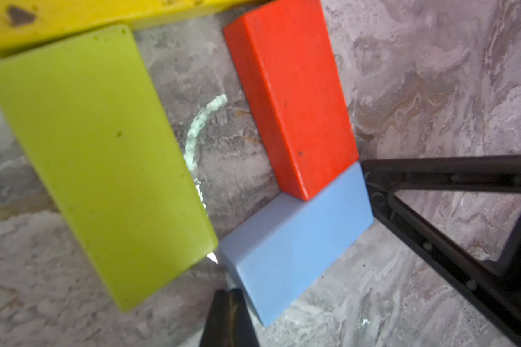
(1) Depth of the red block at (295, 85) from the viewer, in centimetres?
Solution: Maybe 8.2 cm.
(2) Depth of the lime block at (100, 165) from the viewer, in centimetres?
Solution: Maybe 6.0 cm.
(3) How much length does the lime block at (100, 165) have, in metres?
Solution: Looks like 0.060 m.
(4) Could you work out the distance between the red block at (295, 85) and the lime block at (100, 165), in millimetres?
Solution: About 59 mm, straight-line.
